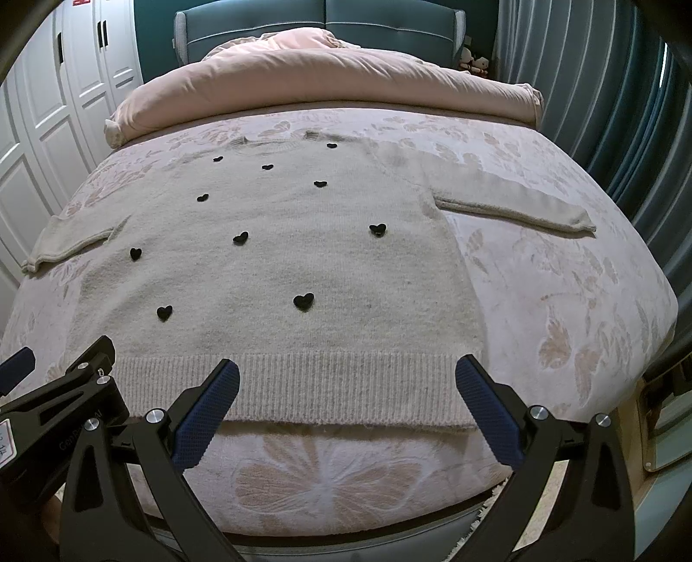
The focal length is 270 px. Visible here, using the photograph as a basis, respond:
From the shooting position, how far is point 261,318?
0.780ft

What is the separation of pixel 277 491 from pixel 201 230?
1.024 ft

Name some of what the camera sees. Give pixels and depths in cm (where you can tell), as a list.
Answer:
- rolled pink duvet [328,82]: 62.8 cm
- teal headboard [325,21]
- bed [562,302]: 26.6 cm
- hem [302,389]: 19.6 cm

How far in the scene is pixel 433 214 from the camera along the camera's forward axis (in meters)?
0.33

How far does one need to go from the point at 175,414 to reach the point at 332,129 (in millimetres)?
617

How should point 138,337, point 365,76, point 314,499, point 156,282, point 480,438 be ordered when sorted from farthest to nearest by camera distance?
point 365,76
point 156,282
point 138,337
point 480,438
point 314,499

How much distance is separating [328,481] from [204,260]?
0.26 metres

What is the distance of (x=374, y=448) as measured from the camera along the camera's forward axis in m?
0.18

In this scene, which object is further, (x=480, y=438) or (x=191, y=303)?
(x=191, y=303)

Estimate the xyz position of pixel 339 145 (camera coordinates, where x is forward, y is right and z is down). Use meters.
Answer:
(0.468, -0.013, -0.265)

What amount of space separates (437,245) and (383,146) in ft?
0.93

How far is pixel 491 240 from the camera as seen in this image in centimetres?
32.9

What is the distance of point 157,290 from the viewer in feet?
0.80

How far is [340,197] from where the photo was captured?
14.33 inches

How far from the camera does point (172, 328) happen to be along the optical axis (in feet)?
0.72

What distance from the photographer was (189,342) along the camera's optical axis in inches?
8.43

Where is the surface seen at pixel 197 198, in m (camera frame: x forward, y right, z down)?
(0.356, -0.236, -0.130)

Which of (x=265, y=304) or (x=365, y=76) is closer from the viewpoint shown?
(x=265, y=304)
